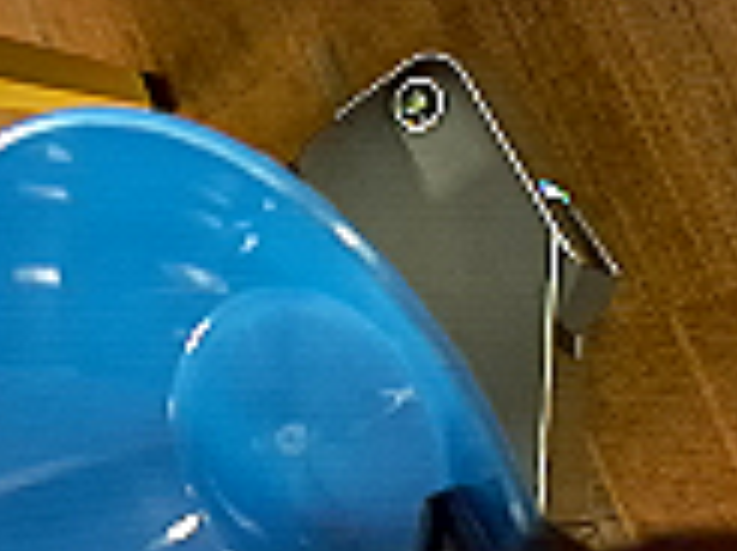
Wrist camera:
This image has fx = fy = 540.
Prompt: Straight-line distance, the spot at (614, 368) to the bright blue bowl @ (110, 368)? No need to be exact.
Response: 30 in

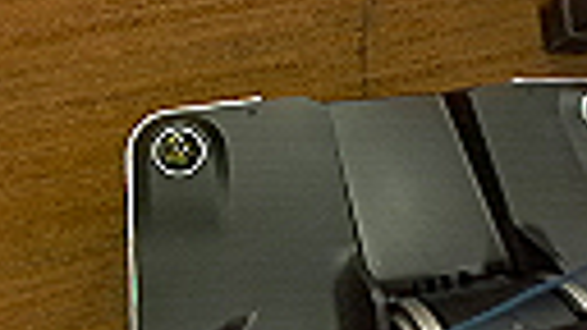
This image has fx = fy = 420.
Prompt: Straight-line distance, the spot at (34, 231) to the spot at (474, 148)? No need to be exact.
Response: 26 in

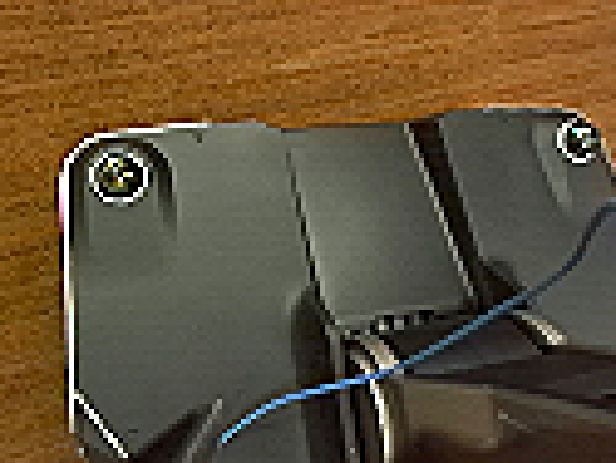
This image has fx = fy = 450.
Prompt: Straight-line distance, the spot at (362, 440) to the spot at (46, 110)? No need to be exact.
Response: 26 in

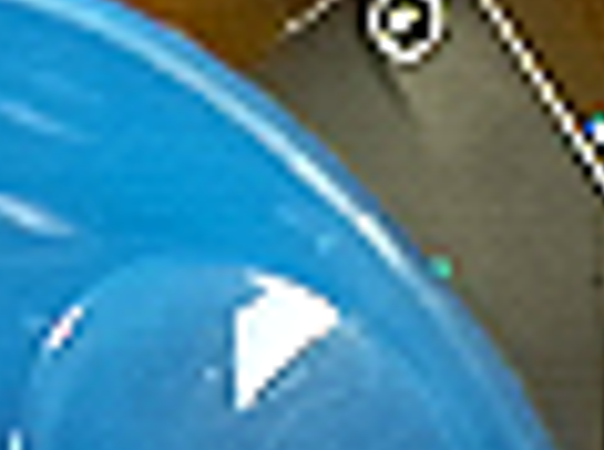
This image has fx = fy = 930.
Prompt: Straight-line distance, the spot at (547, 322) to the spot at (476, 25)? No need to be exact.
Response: 9 in

